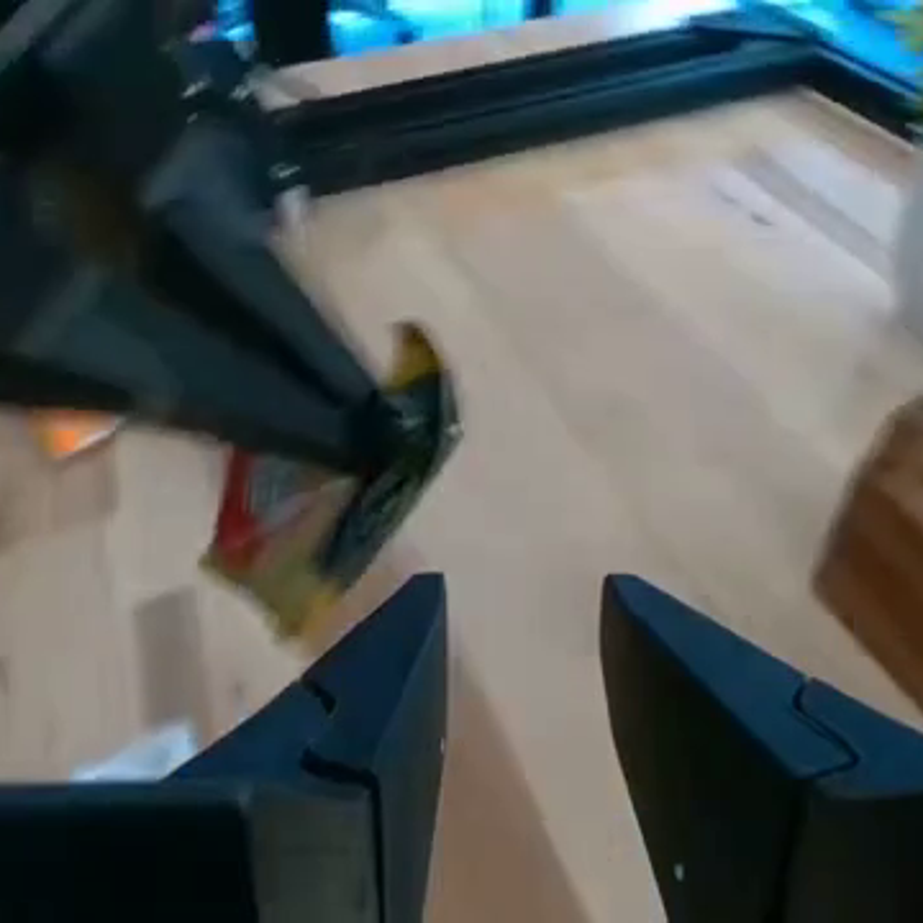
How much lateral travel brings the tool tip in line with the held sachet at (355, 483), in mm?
26 mm left
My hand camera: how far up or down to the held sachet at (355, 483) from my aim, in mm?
7 mm up
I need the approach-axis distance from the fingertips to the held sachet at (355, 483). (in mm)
26 mm
